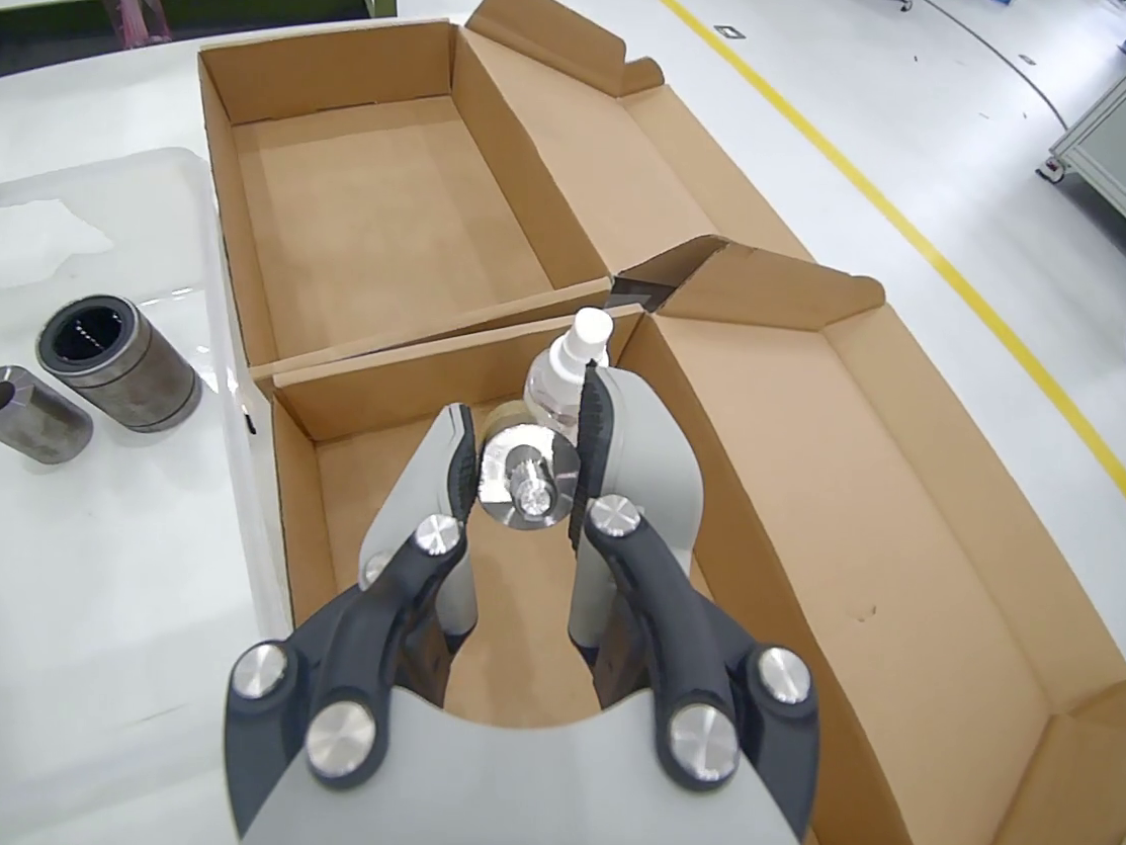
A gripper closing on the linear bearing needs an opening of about 5.3cm.
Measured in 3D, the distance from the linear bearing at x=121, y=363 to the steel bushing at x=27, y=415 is 6.4cm.
